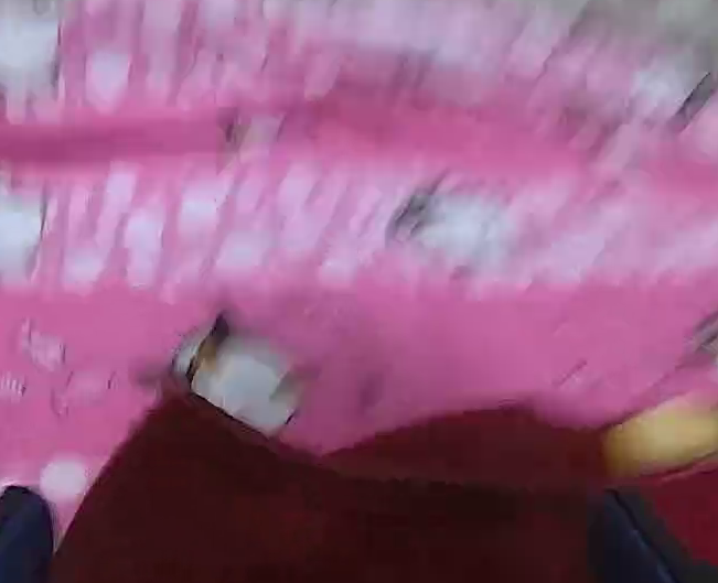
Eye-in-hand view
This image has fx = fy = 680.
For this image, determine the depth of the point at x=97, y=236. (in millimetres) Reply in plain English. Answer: 254 mm or so.
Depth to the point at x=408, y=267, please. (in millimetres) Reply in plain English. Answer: Roughly 251 mm.
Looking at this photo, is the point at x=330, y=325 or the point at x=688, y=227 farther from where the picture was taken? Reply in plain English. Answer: I think the point at x=688, y=227.
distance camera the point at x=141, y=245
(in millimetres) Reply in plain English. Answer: The point at x=141, y=245 sits about 252 mm away.
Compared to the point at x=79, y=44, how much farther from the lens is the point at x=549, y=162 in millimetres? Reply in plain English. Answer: 57 mm farther.
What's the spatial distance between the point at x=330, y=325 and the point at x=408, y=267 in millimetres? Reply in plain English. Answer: Close to 44 mm.
